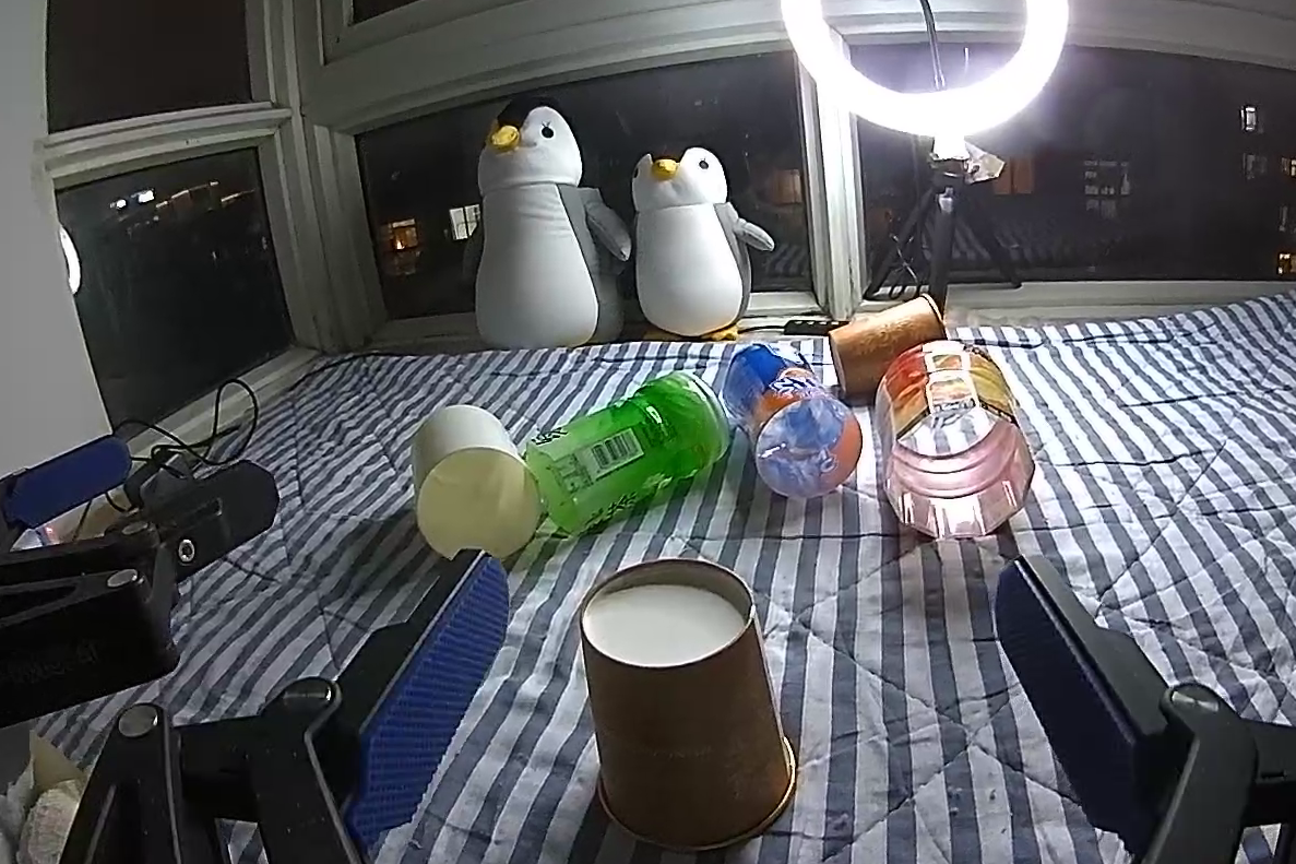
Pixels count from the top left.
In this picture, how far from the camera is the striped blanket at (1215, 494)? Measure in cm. 33cm
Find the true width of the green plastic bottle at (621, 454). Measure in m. 0.06m
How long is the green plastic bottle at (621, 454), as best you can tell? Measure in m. 0.12m
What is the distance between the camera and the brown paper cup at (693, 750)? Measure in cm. 18cm
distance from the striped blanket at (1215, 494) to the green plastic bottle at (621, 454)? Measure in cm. 36cm
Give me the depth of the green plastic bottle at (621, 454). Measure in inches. 15in
